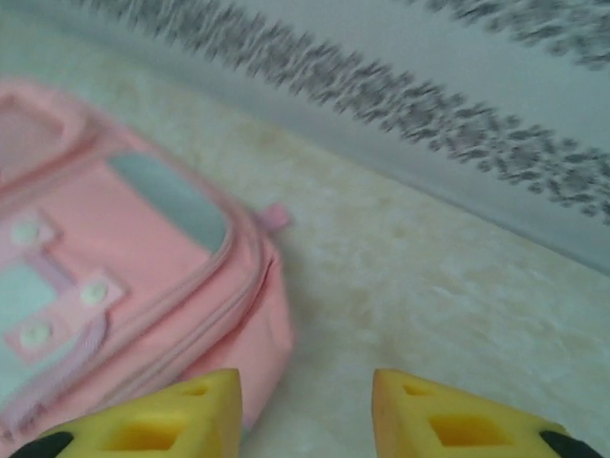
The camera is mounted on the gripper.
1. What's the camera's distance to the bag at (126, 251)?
9.9 inches
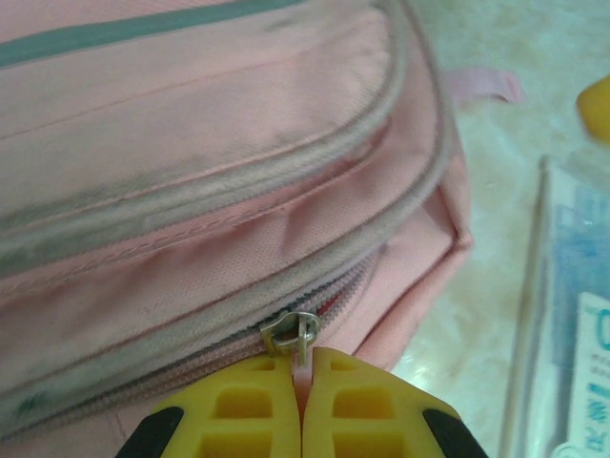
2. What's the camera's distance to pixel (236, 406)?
2.9 inches
